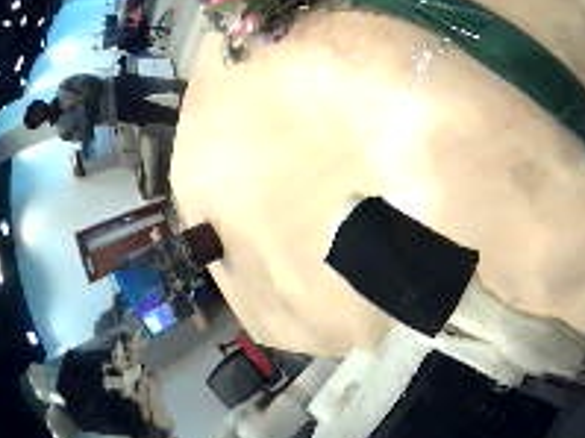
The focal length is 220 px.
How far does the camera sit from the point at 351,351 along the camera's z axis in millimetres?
385

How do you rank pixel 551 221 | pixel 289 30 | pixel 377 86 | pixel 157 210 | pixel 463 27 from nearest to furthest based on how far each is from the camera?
pixel 463 27 → pixel 551 221 → pixel 377 86 → pixel 289 30 → pixel 157 210

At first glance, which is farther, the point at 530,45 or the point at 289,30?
the point at 289,30

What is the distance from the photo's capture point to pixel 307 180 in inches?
11.96

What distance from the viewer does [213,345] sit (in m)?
2.633

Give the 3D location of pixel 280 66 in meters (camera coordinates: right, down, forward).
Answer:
(-0.027, -0.206, 0.267)

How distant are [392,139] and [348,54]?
107 mm

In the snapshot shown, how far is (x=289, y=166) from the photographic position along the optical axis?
320mm

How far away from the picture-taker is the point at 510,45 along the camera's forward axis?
6.5 cm

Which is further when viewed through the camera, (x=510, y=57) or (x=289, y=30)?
(x=289, y=30)

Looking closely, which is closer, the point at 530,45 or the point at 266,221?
the point at 530,45

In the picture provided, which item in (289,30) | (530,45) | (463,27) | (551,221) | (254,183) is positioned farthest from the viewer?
(254,183)

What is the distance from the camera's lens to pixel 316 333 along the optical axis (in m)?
0.459

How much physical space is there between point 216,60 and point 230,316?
3143mm

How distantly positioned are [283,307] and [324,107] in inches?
17.24

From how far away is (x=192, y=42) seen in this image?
6.535 ft

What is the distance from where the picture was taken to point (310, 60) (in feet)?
0.755

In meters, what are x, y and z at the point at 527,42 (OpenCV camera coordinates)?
(0.134, -0.107, 0.055)

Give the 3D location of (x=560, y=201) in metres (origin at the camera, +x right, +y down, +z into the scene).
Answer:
(0.212, -0.007, 0.093)

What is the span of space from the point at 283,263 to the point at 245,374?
2234 mm

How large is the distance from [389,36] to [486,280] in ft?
0.881

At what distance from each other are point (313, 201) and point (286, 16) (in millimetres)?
252

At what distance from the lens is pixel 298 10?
0.209 meters
